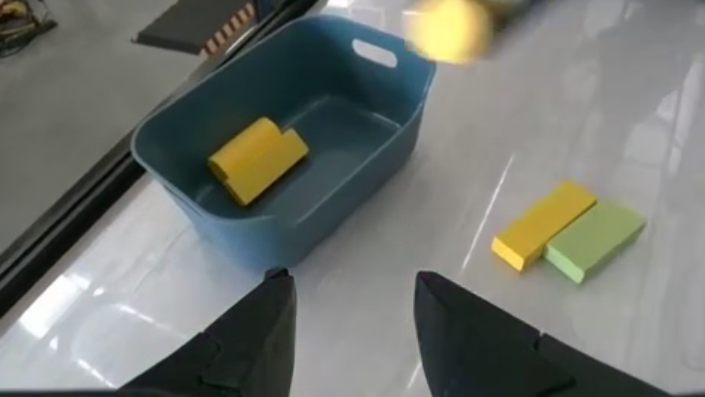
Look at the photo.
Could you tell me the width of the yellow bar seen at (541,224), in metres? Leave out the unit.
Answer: 0.025
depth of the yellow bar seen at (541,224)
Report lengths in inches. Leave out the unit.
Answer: 12.9
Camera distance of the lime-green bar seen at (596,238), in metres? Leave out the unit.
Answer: 0.316
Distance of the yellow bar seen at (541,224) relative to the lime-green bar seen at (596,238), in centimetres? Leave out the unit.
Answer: 3.3
